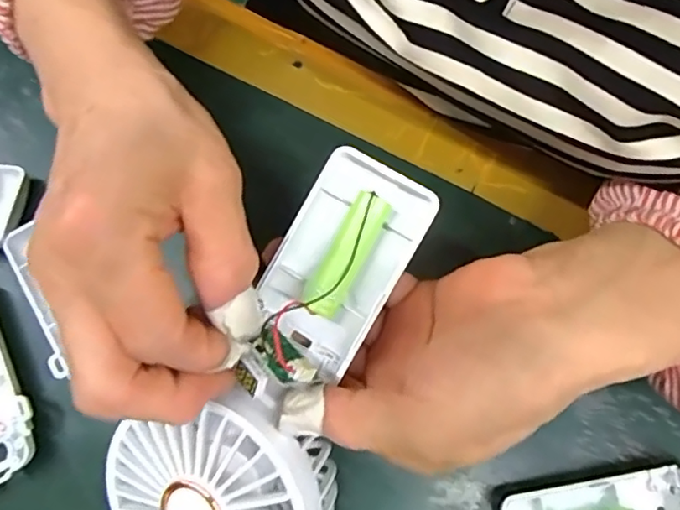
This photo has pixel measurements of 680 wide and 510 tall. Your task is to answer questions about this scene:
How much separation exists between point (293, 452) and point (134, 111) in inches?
5.00

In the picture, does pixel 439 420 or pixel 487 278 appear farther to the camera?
pixel 487 278

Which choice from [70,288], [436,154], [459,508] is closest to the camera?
[70,288]

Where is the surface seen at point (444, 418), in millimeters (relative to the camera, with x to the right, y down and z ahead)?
(31, 48, 174)

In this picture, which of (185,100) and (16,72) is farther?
(16,72)

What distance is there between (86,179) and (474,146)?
0.21 m

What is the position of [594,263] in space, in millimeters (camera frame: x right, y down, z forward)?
(87, 3, 196)

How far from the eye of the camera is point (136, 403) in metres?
0.18

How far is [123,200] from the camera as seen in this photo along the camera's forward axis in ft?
0.54

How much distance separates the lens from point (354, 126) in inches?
12.49

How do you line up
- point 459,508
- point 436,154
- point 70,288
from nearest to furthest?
point 70,288 → point 459,508 → point 436,154

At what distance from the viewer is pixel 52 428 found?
283 millimetres

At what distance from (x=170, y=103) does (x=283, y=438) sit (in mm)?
121

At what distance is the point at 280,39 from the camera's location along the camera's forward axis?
1.051ft

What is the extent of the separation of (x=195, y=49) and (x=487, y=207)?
0.19 metres

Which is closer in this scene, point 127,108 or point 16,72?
point 127,108

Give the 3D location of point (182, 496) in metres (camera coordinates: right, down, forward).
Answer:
(-0.057, 0.087, 0.218)

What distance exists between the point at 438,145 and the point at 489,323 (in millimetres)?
143

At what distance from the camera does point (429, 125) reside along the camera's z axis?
1.012ft

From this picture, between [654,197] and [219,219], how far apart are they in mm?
165

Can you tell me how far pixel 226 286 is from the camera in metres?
0.19

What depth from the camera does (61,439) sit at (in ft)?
0.92

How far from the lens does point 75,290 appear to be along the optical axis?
0.554ft
